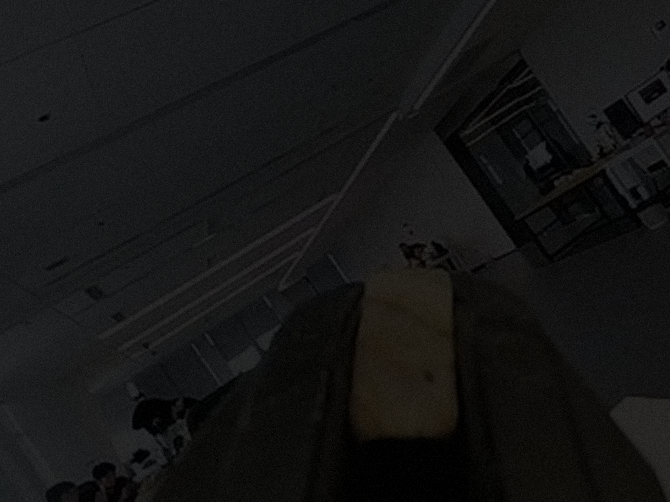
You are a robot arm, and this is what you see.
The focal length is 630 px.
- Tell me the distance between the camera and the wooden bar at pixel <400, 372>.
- 0.074 m
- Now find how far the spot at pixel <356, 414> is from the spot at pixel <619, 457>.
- 0.028 m
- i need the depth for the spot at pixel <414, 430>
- 0.069 m
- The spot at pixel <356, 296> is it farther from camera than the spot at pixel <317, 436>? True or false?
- true
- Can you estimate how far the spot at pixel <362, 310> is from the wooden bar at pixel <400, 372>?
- 0.012 m
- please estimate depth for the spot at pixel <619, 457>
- 0.060 m
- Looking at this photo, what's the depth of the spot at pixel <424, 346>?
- 0.075 m
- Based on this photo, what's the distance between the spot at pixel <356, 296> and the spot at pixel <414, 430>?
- 0.022 m
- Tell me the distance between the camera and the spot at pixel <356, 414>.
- 0.071 m
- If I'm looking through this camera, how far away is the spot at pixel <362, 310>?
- 0.083 m
